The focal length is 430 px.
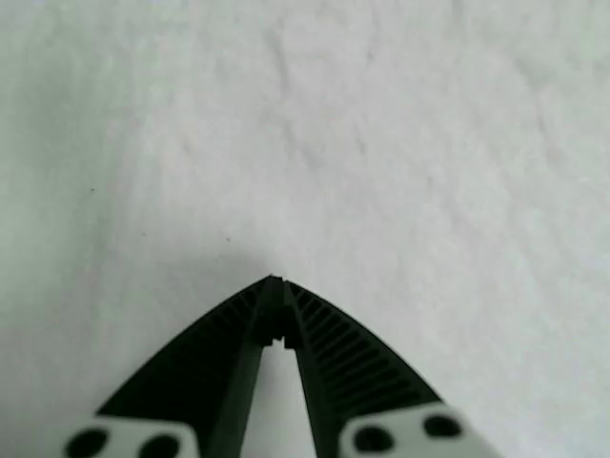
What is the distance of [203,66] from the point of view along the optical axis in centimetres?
16.0

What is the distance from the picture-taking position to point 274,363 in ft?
0.50

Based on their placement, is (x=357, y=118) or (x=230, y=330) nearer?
(x=230, y=330)

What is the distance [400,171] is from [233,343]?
0.09 metres

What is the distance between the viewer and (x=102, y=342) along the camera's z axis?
0.15m

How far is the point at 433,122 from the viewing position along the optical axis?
0.17 m

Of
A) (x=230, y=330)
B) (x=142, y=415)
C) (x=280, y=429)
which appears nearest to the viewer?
(x=142, y=415)

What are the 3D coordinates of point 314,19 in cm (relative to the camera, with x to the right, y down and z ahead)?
(0.7, -7.7, 16.4)

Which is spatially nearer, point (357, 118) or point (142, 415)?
point (142, 415)

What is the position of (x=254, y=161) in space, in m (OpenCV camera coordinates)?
(-0.014, -0.022, 0.157)

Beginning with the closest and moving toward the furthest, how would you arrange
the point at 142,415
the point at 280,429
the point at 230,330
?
1. the point at 142,415
2. the point at 230,330
3. the point at 280,429

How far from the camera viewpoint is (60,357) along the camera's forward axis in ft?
0.48

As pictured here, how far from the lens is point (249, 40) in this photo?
16.0cm

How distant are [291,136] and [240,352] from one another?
0.284 ft

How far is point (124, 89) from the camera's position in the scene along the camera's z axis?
0.16 m

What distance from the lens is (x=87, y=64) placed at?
161mm

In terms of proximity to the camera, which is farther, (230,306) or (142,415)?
(230,306)

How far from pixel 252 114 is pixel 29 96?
0.08 meters

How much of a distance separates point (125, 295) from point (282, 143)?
7.9 centimetres

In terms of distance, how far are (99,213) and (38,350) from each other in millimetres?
50

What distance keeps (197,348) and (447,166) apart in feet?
0.38

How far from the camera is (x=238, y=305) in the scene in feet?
0.39

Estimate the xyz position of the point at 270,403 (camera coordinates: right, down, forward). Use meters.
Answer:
(-0.009, 0.062, 0.151)
